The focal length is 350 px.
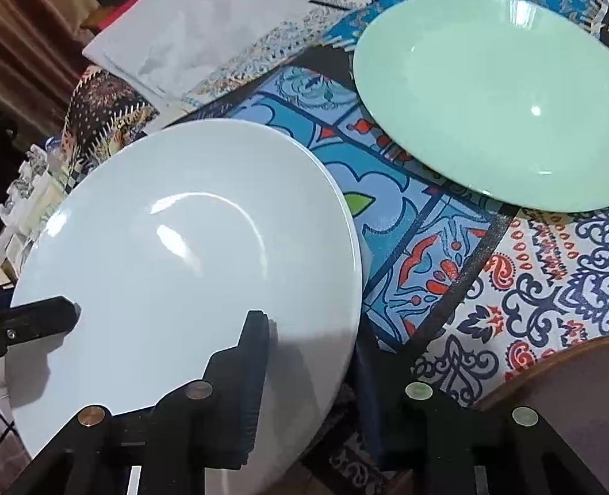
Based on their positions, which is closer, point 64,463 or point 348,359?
point 64,463

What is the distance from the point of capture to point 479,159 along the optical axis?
145 mm

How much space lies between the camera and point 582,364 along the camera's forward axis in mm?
79

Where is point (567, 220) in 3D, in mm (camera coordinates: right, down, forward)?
(117, -11, 127)

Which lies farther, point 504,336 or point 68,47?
point 68,47

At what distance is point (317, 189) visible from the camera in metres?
0.134

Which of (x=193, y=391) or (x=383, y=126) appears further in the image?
(x=383, y=126)

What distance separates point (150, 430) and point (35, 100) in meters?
1.695

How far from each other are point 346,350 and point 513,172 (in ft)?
0.360

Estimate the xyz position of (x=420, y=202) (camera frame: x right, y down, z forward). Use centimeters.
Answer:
(5.0, -2.0, 14.9)

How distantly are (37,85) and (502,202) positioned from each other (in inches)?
66.77

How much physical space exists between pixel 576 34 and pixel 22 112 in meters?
1.745

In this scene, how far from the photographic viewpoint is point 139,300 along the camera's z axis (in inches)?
6.11

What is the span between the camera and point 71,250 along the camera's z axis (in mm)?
172

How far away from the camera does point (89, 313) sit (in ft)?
0.516

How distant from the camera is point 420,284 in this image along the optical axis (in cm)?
13.7

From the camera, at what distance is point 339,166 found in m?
0.167
